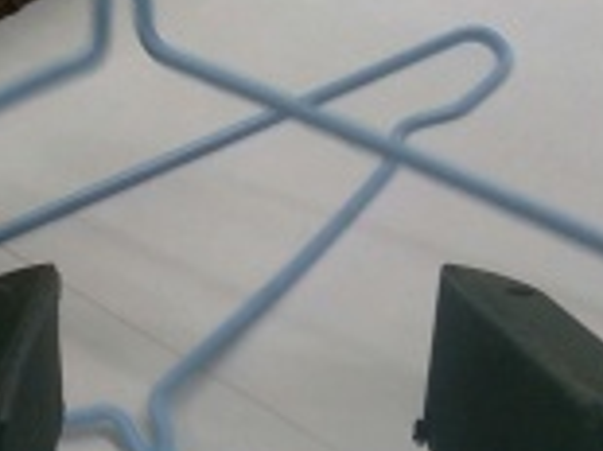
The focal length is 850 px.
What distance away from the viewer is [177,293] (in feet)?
0.85

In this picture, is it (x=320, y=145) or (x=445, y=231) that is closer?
(x=445, y=231)

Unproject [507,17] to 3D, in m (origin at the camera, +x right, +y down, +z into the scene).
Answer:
(0.082, -0.084, 0.370)

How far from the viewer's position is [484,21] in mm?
369

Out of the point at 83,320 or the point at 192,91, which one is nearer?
the point at 83,320

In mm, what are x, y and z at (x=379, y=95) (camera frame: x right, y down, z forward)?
(28, -49, 334)

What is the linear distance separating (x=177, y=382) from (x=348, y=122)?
0.13 m

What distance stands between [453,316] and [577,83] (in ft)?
0.83

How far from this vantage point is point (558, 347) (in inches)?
3.37

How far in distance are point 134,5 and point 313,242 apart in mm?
171

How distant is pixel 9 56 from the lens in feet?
1.23

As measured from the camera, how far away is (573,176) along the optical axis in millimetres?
293

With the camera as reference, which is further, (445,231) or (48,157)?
(48,157)

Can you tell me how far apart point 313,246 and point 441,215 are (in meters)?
0.04

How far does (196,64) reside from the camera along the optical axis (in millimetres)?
354

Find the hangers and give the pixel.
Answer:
(282, 110)

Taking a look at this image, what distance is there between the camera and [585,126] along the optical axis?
313 millimetres

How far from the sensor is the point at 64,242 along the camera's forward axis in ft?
0.92
